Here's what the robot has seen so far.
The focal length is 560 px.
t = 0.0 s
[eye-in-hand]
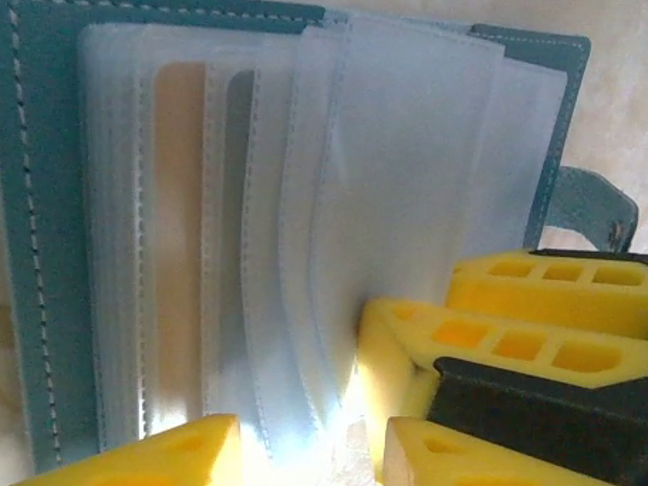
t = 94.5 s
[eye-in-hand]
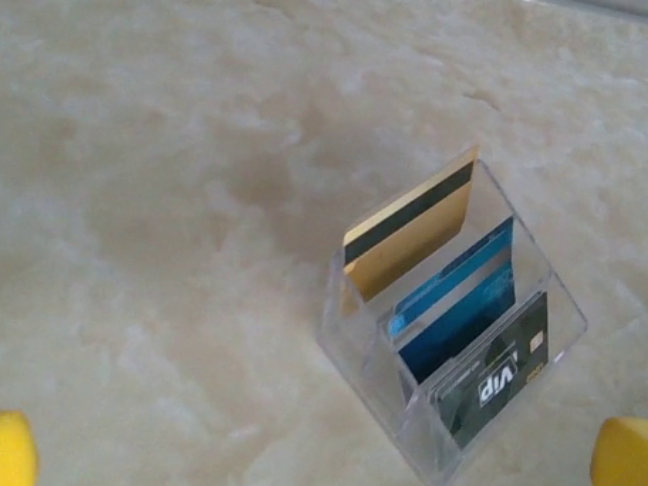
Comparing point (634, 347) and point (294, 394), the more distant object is point (634, 347).
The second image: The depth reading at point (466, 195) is 281 mm.
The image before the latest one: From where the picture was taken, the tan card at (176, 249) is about 94 mm away.
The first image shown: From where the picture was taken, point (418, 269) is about 142 mm away.
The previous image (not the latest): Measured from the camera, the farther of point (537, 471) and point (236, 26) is point (236, 26).
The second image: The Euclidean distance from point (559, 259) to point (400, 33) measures 189 mm.
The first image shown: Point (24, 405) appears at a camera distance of 90 mm.
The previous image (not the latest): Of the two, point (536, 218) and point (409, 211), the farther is point (536, 218).
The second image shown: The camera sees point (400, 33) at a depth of 396 mm.
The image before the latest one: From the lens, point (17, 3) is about 71 mm away.
